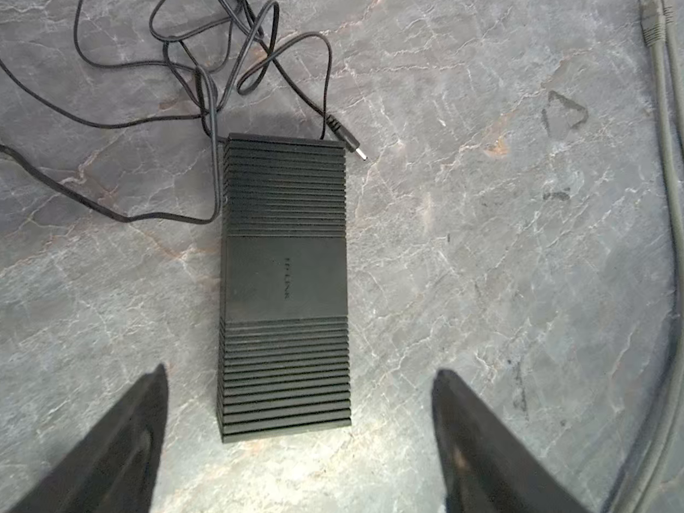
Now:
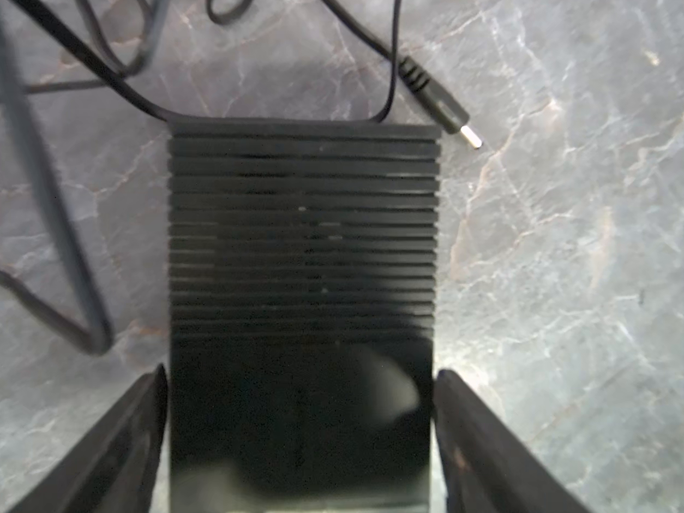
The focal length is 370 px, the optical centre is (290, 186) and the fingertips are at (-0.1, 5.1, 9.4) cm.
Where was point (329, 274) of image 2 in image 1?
[299, 206]
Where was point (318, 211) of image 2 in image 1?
[293, 177]
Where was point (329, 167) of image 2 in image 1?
[298, 157]
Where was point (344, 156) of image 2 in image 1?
[304, 152]
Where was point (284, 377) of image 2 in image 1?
[279, 254]
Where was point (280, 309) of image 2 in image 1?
[277, 222]
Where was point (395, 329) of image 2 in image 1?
[329, 232]
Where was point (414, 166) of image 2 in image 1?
[335, 158]
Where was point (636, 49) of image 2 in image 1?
[435, 118]
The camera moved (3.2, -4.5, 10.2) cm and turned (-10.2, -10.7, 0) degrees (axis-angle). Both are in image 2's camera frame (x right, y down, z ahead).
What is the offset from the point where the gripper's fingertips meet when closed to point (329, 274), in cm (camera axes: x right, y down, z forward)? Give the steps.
In image 1: (299, 206)
Lens distortion: small
With the camera's turn undone = (299, 206) rotated by (10.2, 10.7, 0) degrees = (370, 139)
Disparity in y = 139 - 274 = -135 px
Pixels from centre = 139 - 186 = -47 px
Depth = (focal length * move down - pixels from centre * move ahead) / disparity = (370 * (-4.5) - (-47) * 10.2) / (-135) = (-1665 - (-479.4)) / (-135) = -1185.6 / (-135) = 8.8 cm
Right of the camera: about 0.9 cm
Down from the camera: about 1.9 cm
Offset = (right, down, depth) - fingertips = (0.9, 1.9, 8.8) - (-0.1, 5.1, 9.4) = (1.0, -3.2, -0.6) cm
Between the fingers? no
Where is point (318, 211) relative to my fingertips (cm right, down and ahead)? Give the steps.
In image 1: (293, 177)
Lens distortion: small
With the camera's turn undone = (293, 177) rotated by (10.2, 10.7, 0) degrees = (364, 109)
Disparity in y = 109 - 211 = -102 px
Pixels from centre = 109 - 186 = -77 px
Depth = (focal length * move down - pixels from centre * move ahead) / disparity = (370 * (-4.5) - (-77) * 10.2) / (-102) = (-1665 - (-785.4)) / (-102) = -879.6 / (-102) = 8.6 cm
Right of the camera = (x - centre x) * depth / focal length = (318 - 290) * 8.6 / 370 = 0.7 cm
Down from the camera = (y - centre y) * depth / focal length = (211 - 186) * 8.6 / 370 = 0.6 cm
Offset = (right, down, depth) - fingertips = (0.7, 0.6, 8.6) - (-0.1, 5.1, 9.4) = (0.8, -4.5, -0.8) cm
Between the fingers? no
